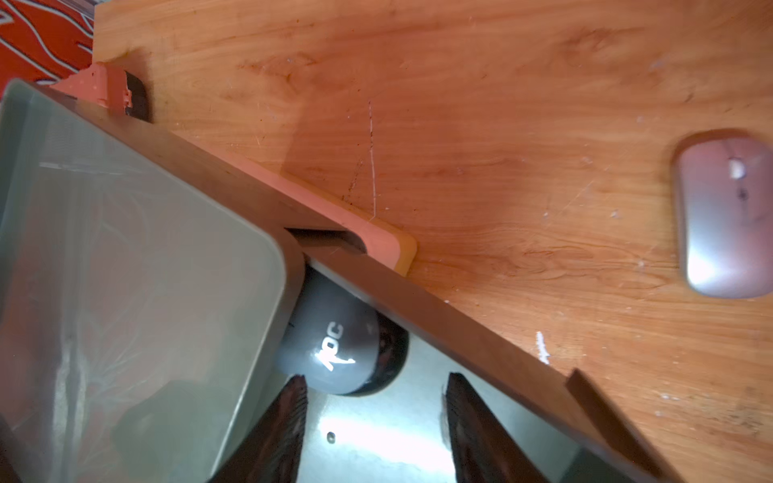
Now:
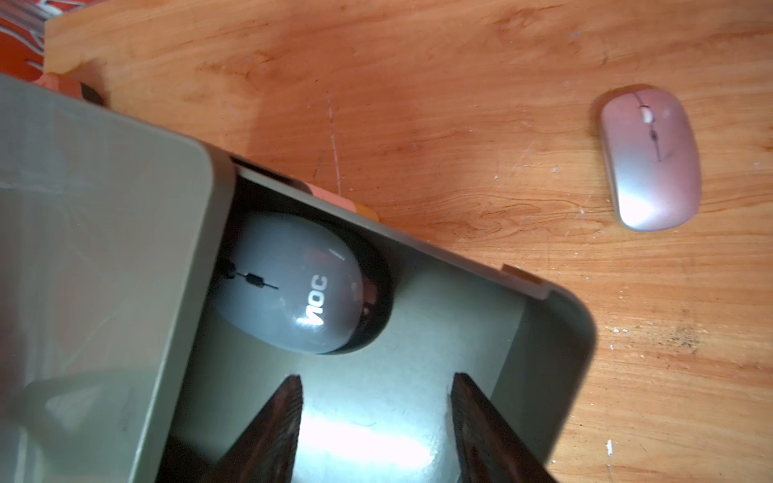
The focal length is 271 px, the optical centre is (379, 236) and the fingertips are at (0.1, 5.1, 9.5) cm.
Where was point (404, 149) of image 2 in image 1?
[447, 173]
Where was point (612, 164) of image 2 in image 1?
[686, 218]
